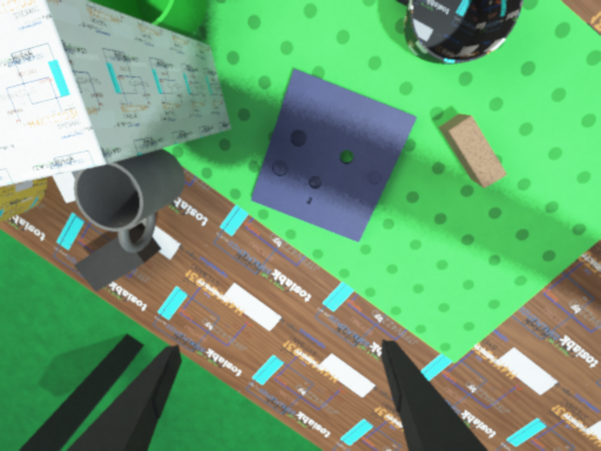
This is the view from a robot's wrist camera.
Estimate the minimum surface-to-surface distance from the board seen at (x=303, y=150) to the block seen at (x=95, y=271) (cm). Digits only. 14
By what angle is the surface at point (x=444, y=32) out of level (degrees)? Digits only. 0
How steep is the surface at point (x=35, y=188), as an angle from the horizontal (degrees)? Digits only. 87
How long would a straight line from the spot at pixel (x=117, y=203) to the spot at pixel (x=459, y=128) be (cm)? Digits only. 35
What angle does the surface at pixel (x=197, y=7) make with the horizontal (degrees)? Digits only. 84
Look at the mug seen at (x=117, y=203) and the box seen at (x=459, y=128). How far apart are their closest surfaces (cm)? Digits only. 28
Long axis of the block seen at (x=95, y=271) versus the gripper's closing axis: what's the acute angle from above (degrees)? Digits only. 30
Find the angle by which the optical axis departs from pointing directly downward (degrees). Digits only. 20
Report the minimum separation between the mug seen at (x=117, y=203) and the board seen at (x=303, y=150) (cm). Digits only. 8
